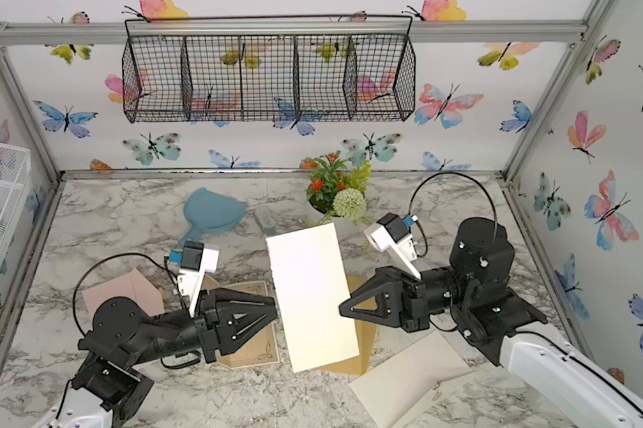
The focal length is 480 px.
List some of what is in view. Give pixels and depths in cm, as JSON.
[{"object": "cream white envelope", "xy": [387, 391], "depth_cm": 88.2}, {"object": "teal plastic dustpan", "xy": [206, 209], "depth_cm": 116.6}]
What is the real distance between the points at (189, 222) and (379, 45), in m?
0.564
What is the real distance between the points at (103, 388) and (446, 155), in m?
1.008
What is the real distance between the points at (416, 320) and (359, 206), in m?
0.374
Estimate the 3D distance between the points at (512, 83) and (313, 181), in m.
0.492
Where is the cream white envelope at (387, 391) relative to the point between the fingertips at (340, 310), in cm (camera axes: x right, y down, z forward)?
12.8, 19.3, 23.8
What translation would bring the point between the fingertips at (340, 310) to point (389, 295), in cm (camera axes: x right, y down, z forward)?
6.4, -2.3, -0.7
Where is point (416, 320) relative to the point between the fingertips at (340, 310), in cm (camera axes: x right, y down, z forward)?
9.1, 0.6, -3.5
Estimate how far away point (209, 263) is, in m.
0.607
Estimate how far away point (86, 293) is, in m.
1.019
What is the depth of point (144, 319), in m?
0.576
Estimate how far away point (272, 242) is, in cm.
64.4
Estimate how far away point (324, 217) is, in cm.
97.8
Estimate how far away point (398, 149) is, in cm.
122.2
